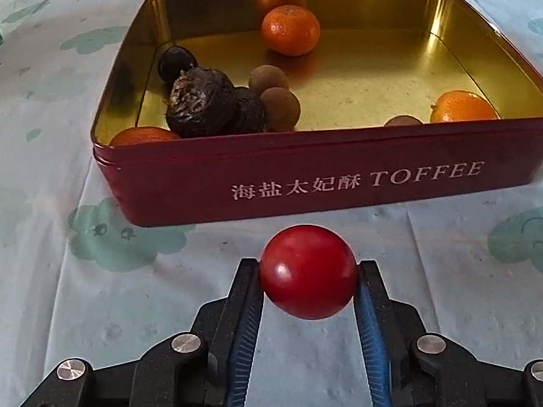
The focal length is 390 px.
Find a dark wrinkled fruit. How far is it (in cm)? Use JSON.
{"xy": [201, 100], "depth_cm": 16.7}
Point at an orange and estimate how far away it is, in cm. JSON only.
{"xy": [292, 29], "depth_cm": 25.4}
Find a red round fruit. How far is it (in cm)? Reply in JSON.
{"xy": [305, 264], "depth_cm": 10.2}
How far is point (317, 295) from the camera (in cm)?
10.2
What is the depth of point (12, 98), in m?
0.238
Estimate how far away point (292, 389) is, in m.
0.127
